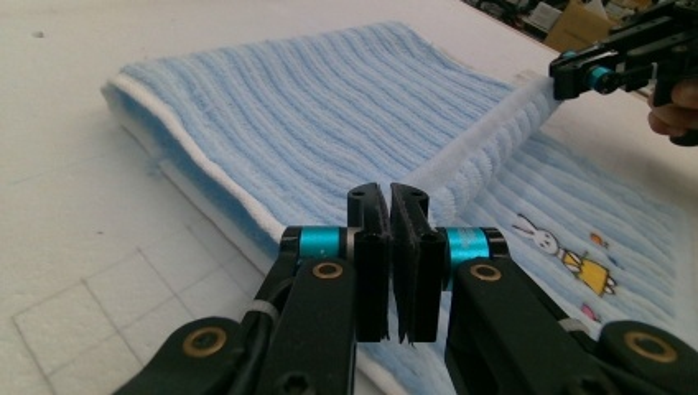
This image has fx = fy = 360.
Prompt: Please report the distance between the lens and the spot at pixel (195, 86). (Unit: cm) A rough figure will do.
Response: Depth: 19 cm.

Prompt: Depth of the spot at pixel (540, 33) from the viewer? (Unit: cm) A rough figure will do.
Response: Its depth is about 289 cm.

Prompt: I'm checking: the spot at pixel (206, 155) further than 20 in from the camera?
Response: No.

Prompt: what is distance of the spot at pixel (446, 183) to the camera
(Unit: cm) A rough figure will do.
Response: That's 19 cm.

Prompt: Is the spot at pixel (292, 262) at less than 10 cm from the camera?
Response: Yes.

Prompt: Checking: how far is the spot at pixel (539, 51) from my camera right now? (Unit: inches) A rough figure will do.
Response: Its depth is about 19 in.

